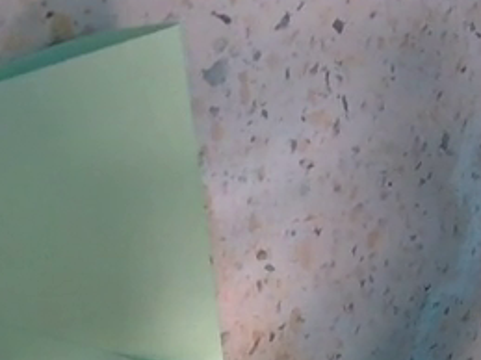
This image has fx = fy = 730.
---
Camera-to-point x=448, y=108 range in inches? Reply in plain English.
I'd estimate 6.0 inches.
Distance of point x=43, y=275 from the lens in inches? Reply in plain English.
Estimated at 3.3 inches.
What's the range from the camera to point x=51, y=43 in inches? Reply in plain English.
About 3.1 inches from the camera.
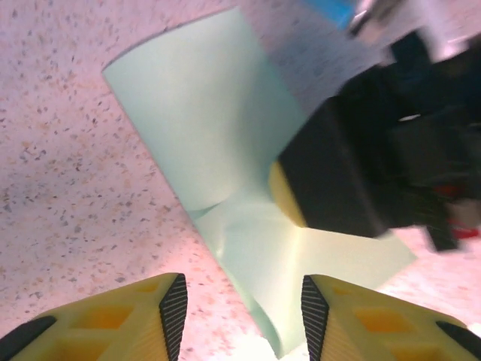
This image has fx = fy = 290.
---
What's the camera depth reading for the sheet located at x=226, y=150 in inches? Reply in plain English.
Around 6.9 inches.
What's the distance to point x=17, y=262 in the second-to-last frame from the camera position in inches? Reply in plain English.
Maybe 3.1 inches.
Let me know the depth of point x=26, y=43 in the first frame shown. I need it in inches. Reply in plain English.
3.0 inches or so.
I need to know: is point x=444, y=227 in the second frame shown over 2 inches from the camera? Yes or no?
Yes
